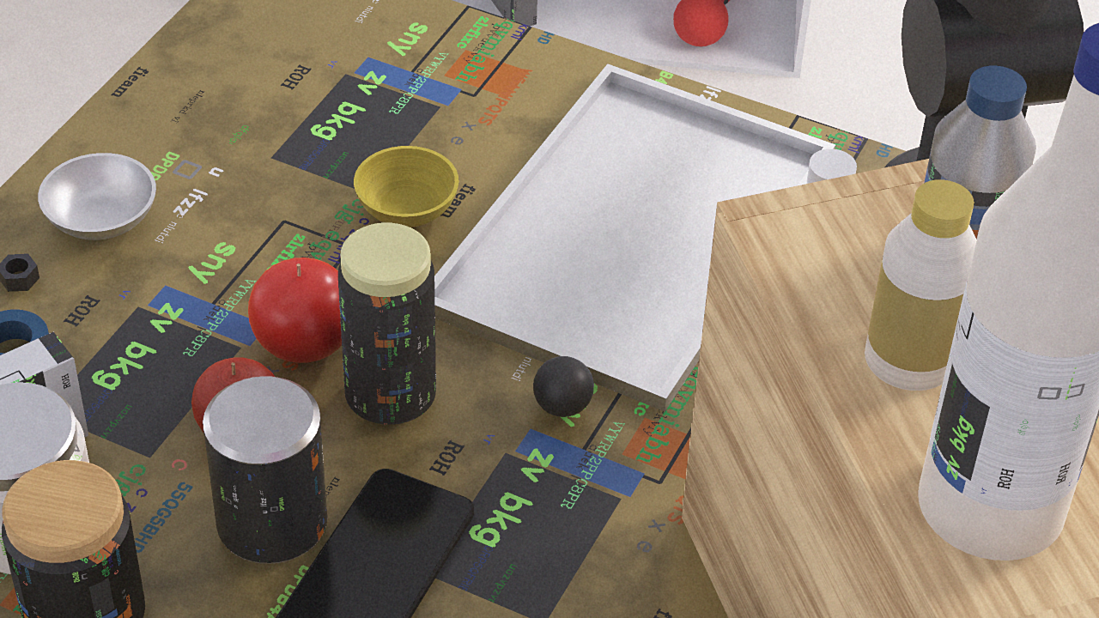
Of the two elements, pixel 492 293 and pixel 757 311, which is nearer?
pixel 757 311

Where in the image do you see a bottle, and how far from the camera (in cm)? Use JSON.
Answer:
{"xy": [921, 288], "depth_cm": 111.3}

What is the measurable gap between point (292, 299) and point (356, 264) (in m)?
0.102

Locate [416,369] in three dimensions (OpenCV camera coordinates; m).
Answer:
(-0.091, 0.041, 1.476)

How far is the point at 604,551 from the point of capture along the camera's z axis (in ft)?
4.728

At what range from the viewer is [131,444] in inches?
58.85

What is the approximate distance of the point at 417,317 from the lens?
144.1cm

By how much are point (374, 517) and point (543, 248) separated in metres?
0.290

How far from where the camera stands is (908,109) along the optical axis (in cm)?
307.6

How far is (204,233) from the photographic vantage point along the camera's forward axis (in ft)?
5.390

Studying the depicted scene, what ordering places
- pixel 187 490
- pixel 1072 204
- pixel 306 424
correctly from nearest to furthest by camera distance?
1. pixel 1072 204
2. pixel 306 424
3. pixel 187 490

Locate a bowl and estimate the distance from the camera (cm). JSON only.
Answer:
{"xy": [97, 195], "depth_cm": 166.4}

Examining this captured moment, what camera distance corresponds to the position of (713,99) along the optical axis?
177.0cm

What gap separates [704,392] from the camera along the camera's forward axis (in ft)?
4.448

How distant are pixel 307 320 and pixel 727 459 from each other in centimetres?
33.6

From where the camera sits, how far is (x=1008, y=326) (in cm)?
97.9

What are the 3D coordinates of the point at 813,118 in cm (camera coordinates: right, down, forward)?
(37.4, -27.0, 305.7)

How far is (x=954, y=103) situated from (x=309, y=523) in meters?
0.535

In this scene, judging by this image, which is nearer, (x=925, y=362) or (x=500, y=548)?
(x=925, y=362)
